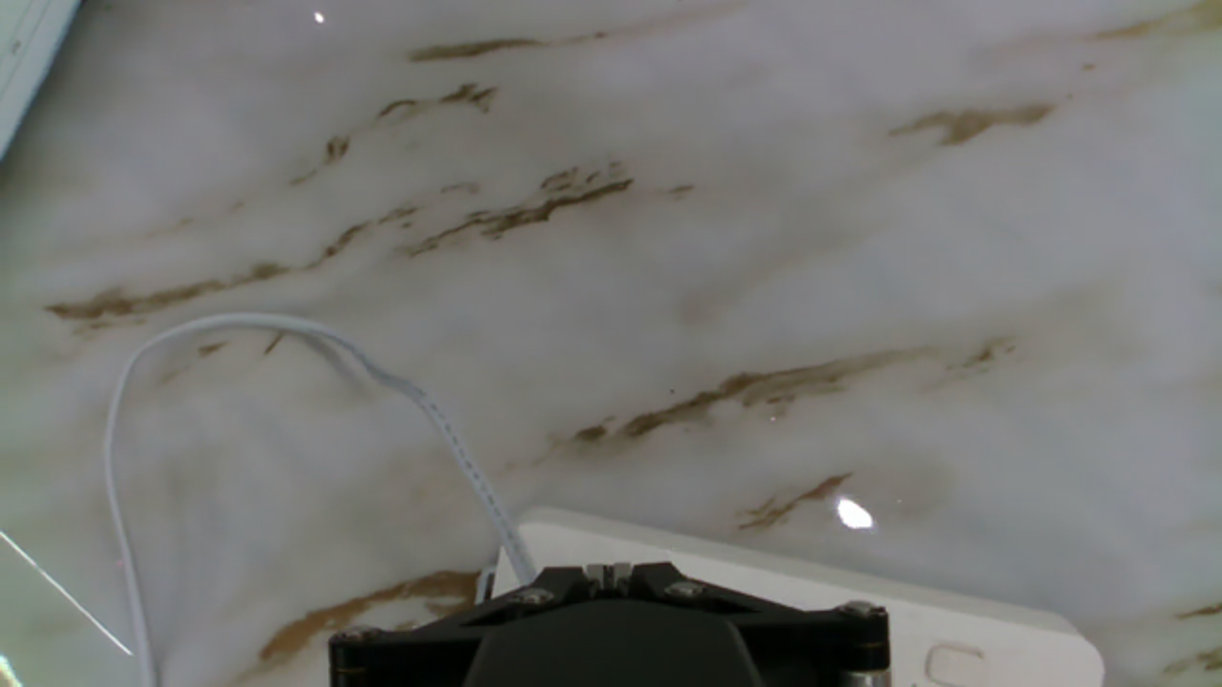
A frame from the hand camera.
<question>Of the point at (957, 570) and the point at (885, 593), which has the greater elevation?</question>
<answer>It's the point at (885, 593).</answer>
